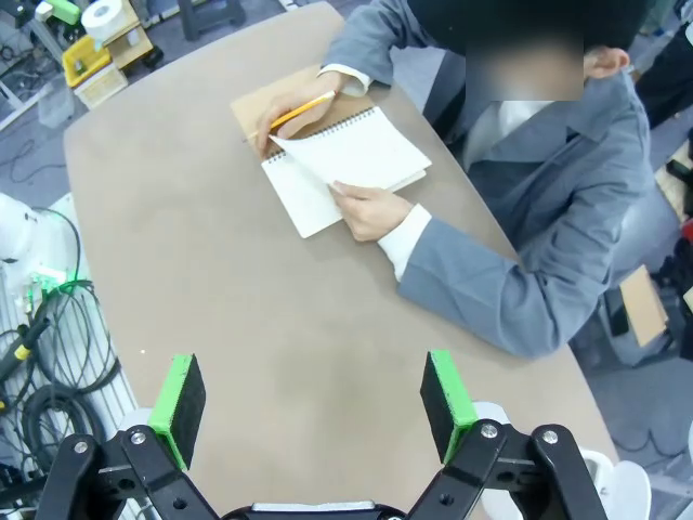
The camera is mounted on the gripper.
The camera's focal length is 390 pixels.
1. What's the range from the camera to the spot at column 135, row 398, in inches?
19.4in
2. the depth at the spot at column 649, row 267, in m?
1.474m
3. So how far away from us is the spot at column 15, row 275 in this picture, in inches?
22.3in
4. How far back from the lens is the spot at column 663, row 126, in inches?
66.4in
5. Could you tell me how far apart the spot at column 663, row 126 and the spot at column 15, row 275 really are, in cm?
288.9cm
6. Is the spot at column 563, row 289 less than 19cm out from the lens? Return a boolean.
false
